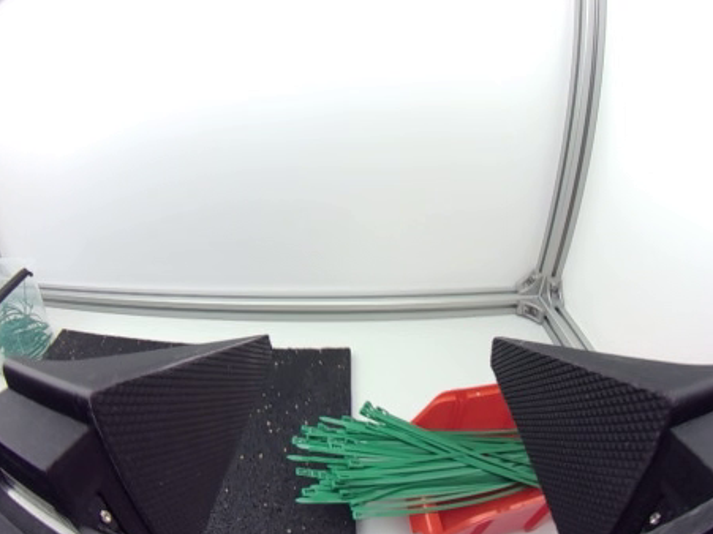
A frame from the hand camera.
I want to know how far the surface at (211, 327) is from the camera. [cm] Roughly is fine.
The depth is 61 cm.
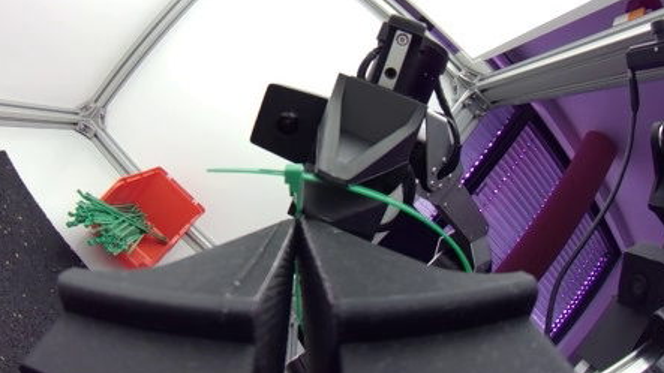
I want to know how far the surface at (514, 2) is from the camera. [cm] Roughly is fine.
The depth is 47 cm.
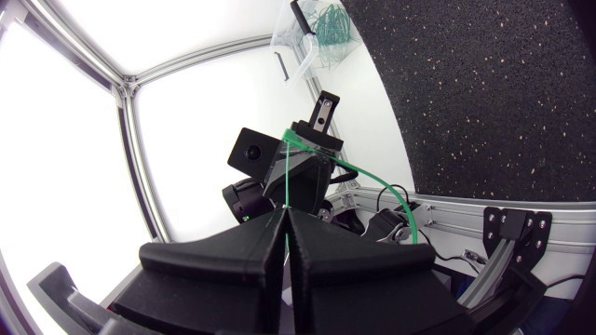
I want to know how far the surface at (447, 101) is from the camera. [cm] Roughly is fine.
The depth is 31 cm.
